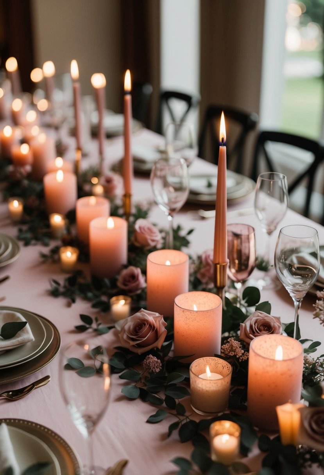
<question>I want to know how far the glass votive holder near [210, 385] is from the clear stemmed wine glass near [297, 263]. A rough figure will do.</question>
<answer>25 cm</answer>
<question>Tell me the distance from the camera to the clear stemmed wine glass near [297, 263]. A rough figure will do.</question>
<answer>128 cm</answer>
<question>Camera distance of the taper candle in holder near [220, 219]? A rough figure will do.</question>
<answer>130 cm</answer>
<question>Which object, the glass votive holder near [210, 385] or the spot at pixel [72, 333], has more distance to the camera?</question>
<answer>the spot at pixel [72, 333]</answer>
